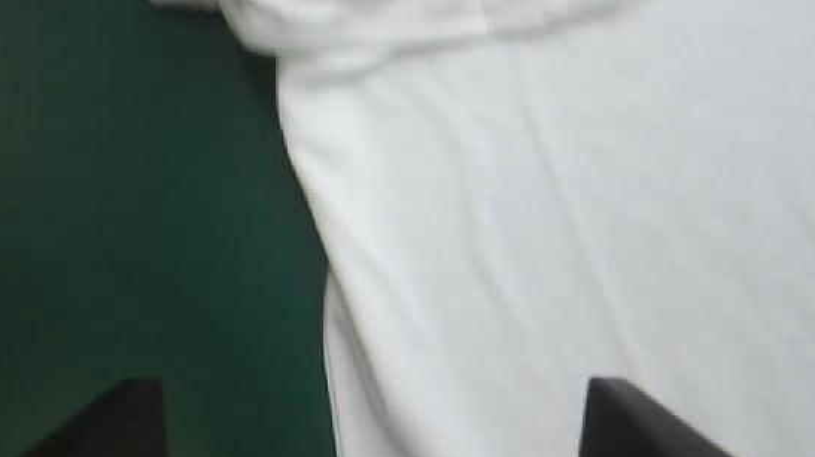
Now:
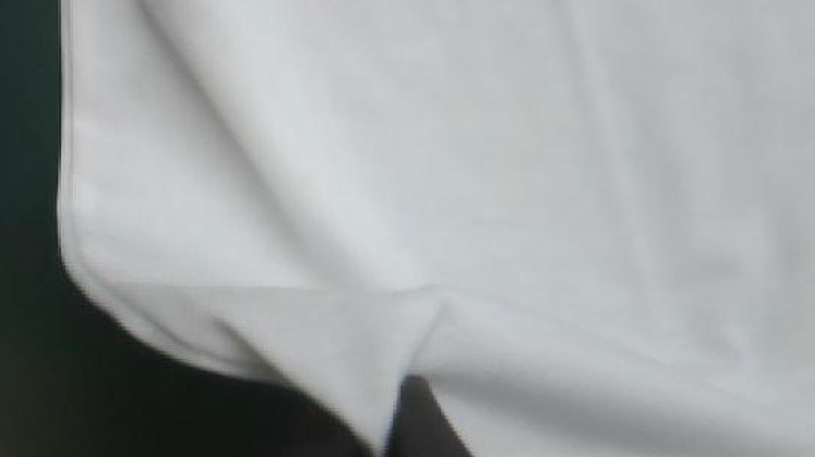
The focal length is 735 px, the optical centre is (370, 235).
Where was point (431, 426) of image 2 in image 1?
on the gripper
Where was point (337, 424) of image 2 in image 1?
on the gripper
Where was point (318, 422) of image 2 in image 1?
on the gripper
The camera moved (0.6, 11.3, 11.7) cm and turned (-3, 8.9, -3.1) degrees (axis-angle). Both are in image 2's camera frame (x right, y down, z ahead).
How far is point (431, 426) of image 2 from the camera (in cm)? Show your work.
Match in image 1: it moves with the camera, so can't triangulate
Estimated depth ≈ 9.8 cm
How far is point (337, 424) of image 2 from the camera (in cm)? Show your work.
Match in image 1: it moves with the camera, so can't triangulate
Estimated depth ≈ 9.8 cm
